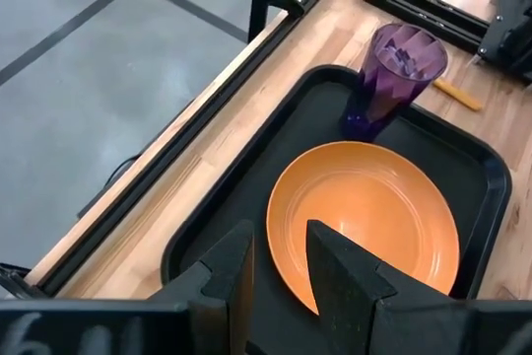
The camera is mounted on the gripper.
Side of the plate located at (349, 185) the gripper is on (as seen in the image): left
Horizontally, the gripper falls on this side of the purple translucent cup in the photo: left
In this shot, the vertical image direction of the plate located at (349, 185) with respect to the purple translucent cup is down.
